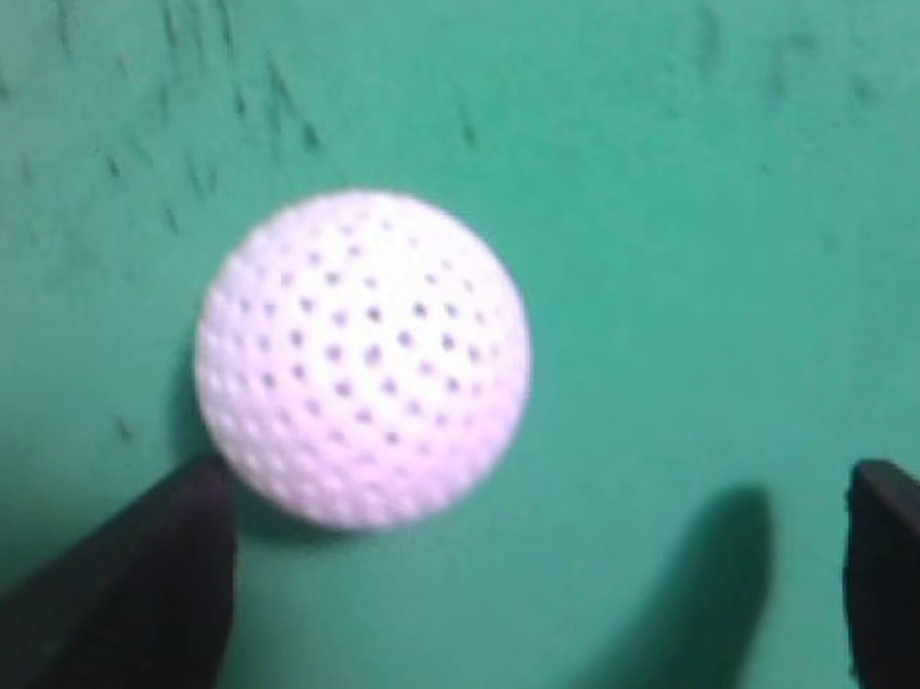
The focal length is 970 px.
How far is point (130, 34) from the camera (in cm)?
13.5
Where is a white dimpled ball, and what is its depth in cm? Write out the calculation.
Pixel: (365, 343)
Opposite edges: (363, 192), (363, 528)
Size in the image = 528 - 192 = 336 px
True size: about 4.1 cm
Depth = focal length * true size / size in the image = 970 * 4.1 / 336 = 11.8 cm
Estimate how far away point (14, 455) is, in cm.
14.5
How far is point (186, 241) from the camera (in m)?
0.140
